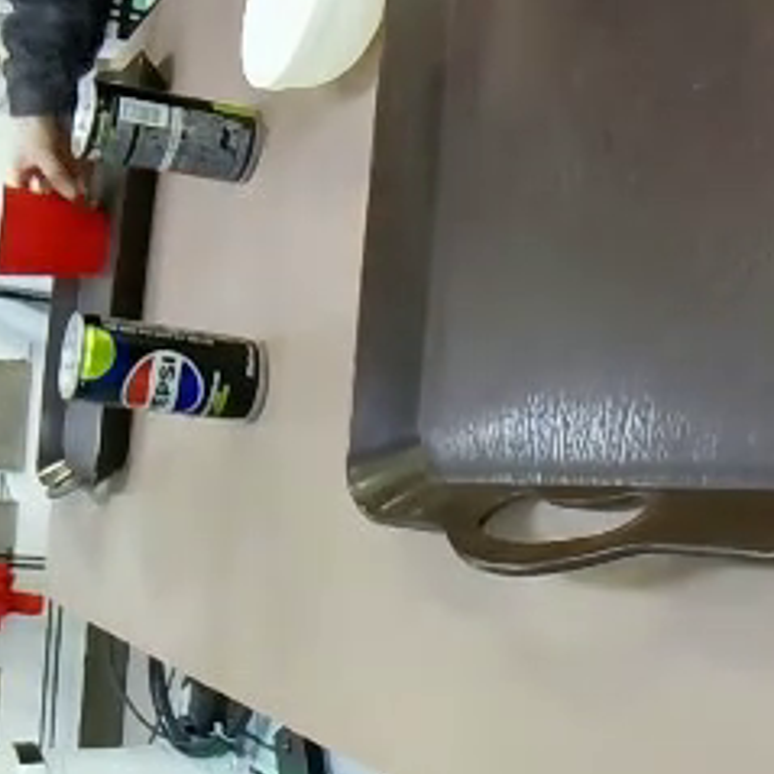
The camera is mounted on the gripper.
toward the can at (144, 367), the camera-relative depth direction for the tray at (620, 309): farther
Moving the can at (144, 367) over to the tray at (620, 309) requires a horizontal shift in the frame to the right.
